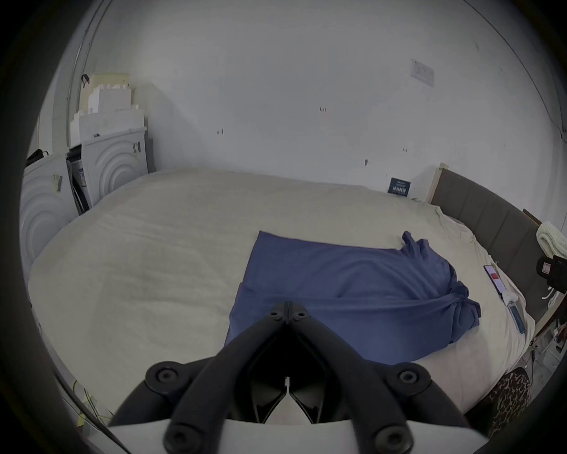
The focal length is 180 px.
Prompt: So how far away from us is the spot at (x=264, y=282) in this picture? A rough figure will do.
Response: approximately 14 inches

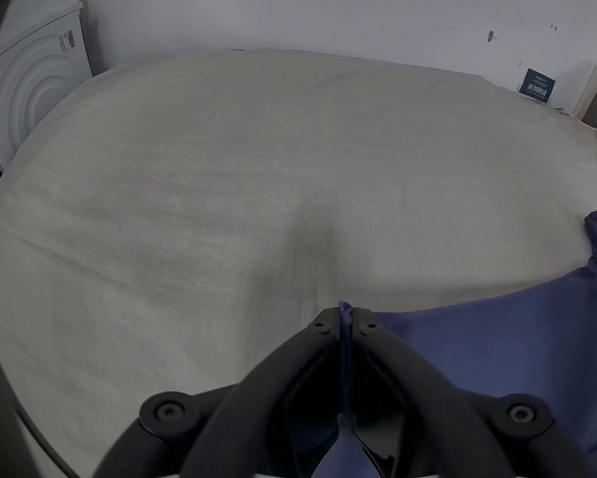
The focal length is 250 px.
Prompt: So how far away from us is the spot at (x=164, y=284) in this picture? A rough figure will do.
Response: approximately 8 inches

